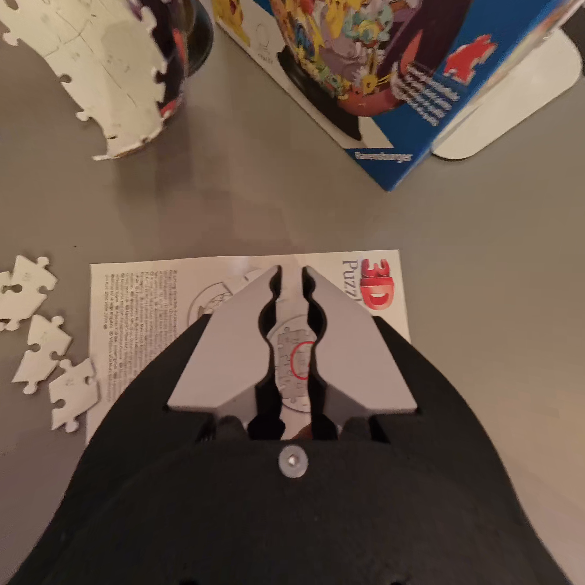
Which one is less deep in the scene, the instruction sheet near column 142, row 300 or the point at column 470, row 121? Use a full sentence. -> Checking the instruction sheet near column 142, row 300 against the point at column 470, row 121, the one with less depth is the instruction sheet near column 142, row 300.
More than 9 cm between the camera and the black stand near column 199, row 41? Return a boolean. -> true
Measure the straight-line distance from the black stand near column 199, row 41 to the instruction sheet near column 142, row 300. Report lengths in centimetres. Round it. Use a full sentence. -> In the real scene, the black stand near column 199, row 41 and the instruction sheet near column 142, row 300 are separated by 19 cm, point to point.
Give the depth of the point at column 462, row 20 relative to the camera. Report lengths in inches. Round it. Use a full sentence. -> The point at column 462, row 20 has a depth from the camera of 4 in.
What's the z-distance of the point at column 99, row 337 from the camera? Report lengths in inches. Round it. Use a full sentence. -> The point at column 99, row 337 appears at a camera distance of 6 in.
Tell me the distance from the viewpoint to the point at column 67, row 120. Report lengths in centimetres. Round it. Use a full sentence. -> Relative to the camera, the point at column 67, row 120 sits at a depth of 17 cm.
